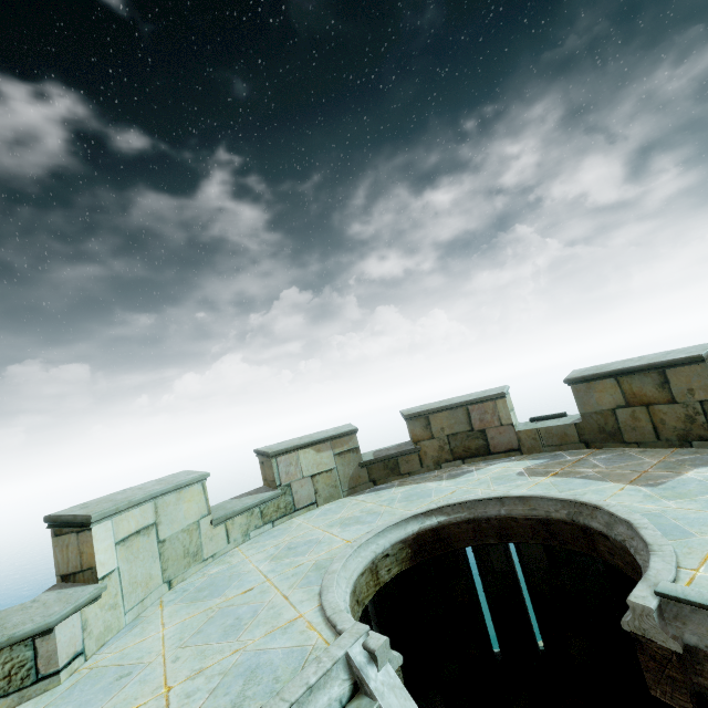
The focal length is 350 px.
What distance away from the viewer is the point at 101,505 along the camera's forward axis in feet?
15.2

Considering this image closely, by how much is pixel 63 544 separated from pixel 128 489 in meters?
1.19

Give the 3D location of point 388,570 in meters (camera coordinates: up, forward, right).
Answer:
(-3.14, 5.13, 0.51)

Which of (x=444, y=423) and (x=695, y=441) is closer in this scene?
(x=695, y=441)

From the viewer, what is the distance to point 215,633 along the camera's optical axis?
3684 mm

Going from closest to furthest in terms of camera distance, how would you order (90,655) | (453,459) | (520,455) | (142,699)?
(142,699)
(90,655)
(520,455)
(453,459)

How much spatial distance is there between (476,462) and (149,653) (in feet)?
22.0

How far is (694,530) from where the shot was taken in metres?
3.38

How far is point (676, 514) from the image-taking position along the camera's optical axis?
12.3 feet

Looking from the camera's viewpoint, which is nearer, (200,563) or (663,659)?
(663,659)

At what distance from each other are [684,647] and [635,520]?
155 cm

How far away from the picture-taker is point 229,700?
269 centimetres

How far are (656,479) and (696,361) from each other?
1.99 meters

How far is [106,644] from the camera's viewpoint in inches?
158

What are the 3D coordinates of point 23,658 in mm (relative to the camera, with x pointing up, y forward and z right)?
(-2902, 3371, -3145)

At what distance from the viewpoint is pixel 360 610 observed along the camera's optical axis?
445 centimetres

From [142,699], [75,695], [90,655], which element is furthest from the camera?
[90,655]

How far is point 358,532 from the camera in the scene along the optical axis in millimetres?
5562

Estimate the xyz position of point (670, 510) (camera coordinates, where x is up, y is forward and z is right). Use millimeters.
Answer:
(-1707, 3859, 3455)

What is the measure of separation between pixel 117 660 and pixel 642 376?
8244mm

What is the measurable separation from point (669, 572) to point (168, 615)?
5.23 meters

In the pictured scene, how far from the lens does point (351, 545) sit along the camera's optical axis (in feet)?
16.2

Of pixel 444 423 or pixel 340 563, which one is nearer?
pixel 340 563
